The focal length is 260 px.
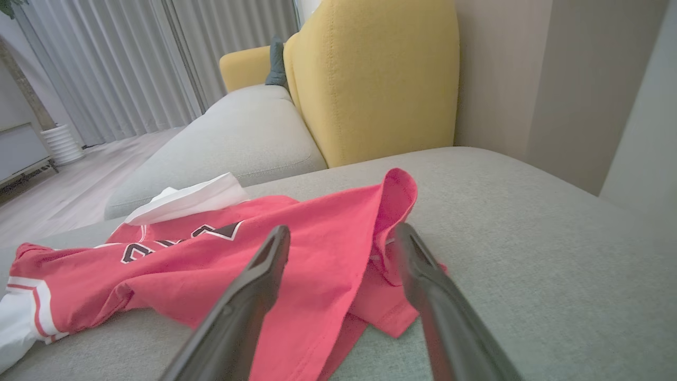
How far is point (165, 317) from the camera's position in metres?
0.224

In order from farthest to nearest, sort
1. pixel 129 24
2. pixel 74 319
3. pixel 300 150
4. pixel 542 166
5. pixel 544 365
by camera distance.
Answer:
pixel 129 24
pixel 300 150
pixel 542 166
pixel 74 319
pixel 544 365

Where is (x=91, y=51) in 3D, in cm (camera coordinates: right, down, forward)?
(-282.4, -182.7, 282.2)

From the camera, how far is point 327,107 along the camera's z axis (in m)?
0.574

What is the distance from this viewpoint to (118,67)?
115.65 inches

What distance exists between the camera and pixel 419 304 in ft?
0.273

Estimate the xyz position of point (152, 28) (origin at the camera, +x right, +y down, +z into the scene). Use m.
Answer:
(-2.113, -2.072, 2.852)

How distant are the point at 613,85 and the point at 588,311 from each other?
521 millimetres

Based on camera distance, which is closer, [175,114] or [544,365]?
[544,365]

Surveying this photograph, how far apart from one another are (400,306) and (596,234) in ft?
0.725

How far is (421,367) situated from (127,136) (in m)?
4.342

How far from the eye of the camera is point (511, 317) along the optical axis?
0.190m

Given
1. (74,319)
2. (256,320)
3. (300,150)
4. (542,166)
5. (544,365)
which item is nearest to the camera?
(256,320)

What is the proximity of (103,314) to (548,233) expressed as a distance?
422 mm

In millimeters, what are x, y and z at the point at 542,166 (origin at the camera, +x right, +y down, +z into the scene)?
(405, -88, 508)

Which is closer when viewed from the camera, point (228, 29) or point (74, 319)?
point (74, 319)

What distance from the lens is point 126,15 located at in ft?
8.987

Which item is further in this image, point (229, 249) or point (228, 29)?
point (228, 29)

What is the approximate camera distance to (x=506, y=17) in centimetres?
44.5

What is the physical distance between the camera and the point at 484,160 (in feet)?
1.401

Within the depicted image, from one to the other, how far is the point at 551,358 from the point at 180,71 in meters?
3.988

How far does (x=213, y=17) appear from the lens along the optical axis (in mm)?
2950

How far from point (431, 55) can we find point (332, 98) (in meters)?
0.217
